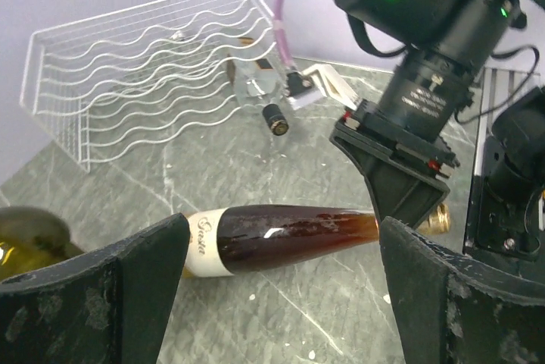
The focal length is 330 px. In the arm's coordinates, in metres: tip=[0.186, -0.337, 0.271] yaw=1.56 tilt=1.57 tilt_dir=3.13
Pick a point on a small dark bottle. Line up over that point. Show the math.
Small dark bottle: at (275, 117)
Spot straight below the gripper: (313, 352)
Error right in the image ≈ -0.047 m
Error up in the image ≈ 0.312 m
Image right, in the arm's axes = (cos(yaw), sin(yaw)) = (cos(1.56), sin(1.56)) = (0.011, 1.000)
Image up, in the arm's axes = (-sin(yaw), cos(yaw)) = (-1.000, 0.011)
Move = error right * image right + error up * image up = -0.047 * (0.011, 1.000) + 0.312 * (-1.000, 0.011) = (-0.313, -0.044) m
New position = tip + move = (0.186, -0.337) + (-0.313, -0.044) = (-0.127, -0.381) m
Distance to move = sqrt((-0.313)^2 + (-0.044)^2) = 0.316 m
Lined up before moving (within 0.02 m)? 0.316 >= 0.02, so no
